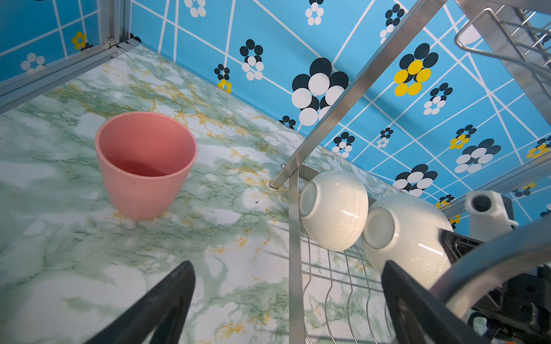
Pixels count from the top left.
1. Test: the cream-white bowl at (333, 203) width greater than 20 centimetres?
no
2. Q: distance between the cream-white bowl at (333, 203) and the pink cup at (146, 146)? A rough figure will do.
I get 25 centimetres.
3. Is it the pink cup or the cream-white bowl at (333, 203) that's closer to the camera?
That's the pink cup.
